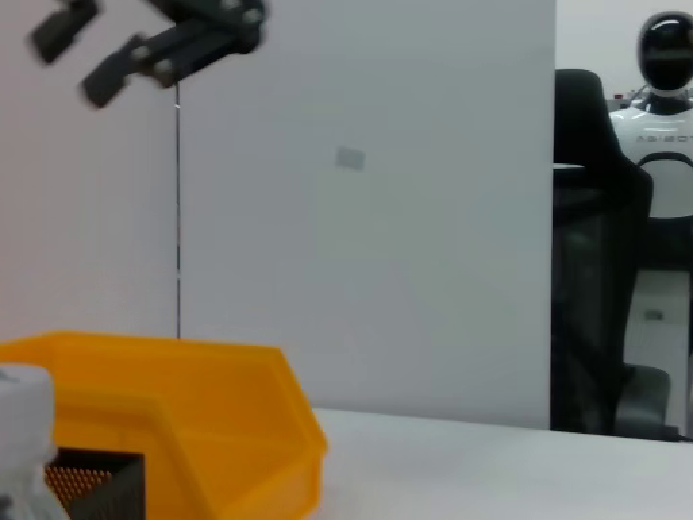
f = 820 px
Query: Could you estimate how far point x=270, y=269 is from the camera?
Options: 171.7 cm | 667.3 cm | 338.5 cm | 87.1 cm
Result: 87.1 cm
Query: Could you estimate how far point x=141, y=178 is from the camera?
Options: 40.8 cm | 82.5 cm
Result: 82.5 cm
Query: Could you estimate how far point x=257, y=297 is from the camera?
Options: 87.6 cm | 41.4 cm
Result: 87.6 cm
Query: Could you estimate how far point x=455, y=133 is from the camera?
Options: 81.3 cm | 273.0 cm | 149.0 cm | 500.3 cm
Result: 81.3 cm
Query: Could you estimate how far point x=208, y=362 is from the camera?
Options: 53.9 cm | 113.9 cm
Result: 53.9 cm
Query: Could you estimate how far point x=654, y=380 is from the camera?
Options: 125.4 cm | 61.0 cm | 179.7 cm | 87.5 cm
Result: 125.4 cm
